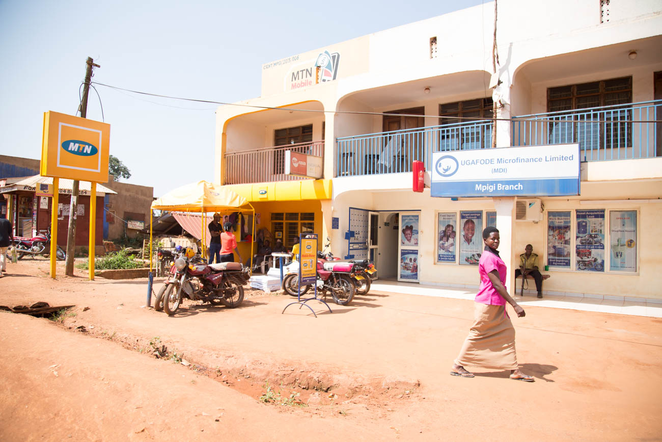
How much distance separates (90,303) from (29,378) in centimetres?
469

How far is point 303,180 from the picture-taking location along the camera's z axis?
44.1ft

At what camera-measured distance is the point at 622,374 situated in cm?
512

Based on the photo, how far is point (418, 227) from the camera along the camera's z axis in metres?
13.4

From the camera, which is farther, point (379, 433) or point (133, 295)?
point (133, 295)

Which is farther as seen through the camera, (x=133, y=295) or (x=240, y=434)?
(x=133, y=295)

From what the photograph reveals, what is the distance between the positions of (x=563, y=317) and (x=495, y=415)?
5.49 m

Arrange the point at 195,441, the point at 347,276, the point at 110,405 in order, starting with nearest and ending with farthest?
the point at 195,441, the point at 110,405, the point at 347,276

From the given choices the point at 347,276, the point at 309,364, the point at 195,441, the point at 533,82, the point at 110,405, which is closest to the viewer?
the point at 195,441

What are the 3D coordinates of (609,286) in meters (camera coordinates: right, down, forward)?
(6.87, 1.61, 10.71)

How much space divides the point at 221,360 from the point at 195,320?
2.44 metres

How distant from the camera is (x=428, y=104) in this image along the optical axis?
13422 mm

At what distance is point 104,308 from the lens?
8.46m

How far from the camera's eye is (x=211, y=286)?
8852 mm

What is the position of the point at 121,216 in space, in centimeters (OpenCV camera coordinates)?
(-1214, -24, 2516)

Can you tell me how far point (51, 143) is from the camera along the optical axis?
11.3 m

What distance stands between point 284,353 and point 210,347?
3.43 ft

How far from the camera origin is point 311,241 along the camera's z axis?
9.16 meters

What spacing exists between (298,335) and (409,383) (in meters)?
2.49

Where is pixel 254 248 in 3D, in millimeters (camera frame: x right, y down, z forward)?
(-2848, 1010, 16250)

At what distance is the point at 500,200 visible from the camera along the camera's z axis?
33.4ft

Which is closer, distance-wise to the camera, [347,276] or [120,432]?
[120,432]

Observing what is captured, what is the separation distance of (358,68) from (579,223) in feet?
26.6
